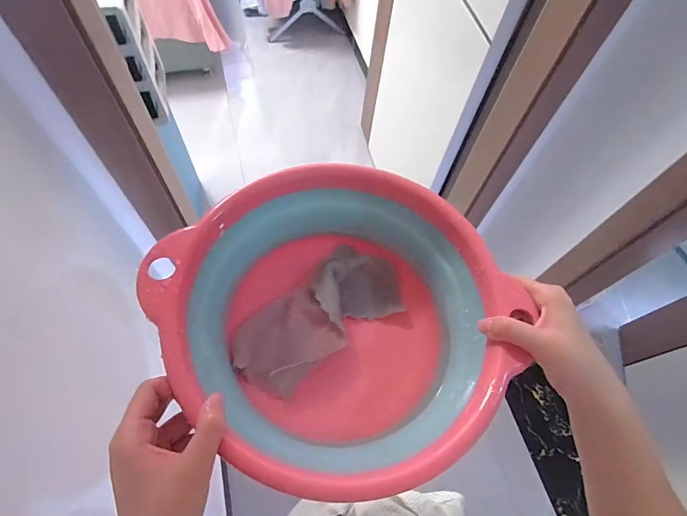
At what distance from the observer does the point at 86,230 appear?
0.65 m

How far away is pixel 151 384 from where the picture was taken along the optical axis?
0.812 ft

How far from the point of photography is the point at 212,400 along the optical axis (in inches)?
9.51

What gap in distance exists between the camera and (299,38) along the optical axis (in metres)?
2.42

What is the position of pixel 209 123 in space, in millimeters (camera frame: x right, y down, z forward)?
(-772, -762, 2191)

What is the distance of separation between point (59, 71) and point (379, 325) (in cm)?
54.6

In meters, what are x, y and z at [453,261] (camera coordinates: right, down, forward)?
(0.102, 0.005, 0.346)

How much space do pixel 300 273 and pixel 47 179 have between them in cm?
47.4

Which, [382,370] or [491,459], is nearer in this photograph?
[382,370]

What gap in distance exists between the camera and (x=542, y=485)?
45.6 centimetres

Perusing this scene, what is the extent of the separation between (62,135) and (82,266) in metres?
0.21

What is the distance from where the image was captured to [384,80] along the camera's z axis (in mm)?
1631

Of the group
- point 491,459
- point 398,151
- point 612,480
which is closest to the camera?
point 612,480

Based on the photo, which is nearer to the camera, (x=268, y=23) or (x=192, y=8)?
(x=192, y=8)

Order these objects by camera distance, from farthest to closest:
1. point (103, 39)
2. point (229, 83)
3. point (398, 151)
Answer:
1. point (229, 83)
2. point (398, 151)
3. point (103, 39)

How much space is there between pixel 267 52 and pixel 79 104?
2.27 metres

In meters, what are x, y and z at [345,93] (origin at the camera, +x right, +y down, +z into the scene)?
(0.017, -1.106, 2.608)

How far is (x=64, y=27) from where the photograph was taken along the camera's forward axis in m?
0.48

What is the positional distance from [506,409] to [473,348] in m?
0.26

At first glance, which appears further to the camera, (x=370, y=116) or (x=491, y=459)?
(x=370, y=116)

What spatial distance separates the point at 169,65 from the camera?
6.480 ft

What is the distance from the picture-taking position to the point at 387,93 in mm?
1641

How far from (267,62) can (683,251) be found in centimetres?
255.3
